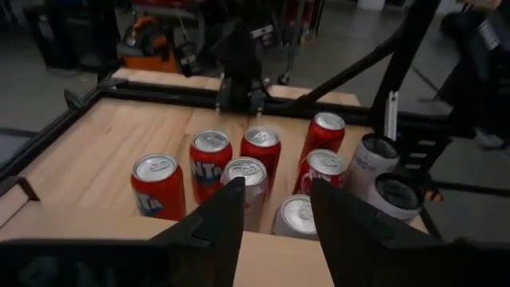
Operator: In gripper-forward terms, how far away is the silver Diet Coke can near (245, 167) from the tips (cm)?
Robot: 22.5 cm
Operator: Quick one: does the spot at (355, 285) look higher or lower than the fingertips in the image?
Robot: lower
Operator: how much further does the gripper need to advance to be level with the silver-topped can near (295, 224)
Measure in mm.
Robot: 144 mm
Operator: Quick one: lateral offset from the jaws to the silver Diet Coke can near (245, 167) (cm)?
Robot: left by 2.7 cm
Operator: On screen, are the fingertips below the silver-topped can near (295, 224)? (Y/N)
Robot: N
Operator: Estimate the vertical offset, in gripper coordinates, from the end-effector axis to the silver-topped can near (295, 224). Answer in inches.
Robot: down by 4.9 in
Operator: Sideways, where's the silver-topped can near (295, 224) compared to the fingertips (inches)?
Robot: right by 1.3 in
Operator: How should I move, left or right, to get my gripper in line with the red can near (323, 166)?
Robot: right
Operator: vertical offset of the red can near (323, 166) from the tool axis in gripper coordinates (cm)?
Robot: down by 9.2 cm
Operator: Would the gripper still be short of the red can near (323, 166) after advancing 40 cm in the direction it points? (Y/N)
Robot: N
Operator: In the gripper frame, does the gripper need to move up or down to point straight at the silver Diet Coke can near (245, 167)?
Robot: down
